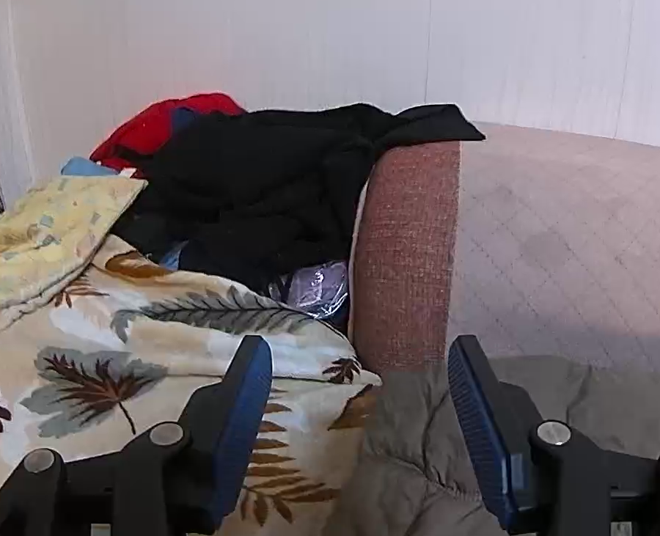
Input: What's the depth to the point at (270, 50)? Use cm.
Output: 62.1
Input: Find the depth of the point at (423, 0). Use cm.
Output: 53.2
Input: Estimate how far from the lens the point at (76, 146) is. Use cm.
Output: 80.0
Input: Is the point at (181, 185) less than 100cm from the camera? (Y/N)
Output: Y
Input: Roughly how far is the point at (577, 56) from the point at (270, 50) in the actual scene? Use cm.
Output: 45.4
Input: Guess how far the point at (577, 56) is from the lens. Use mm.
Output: 514
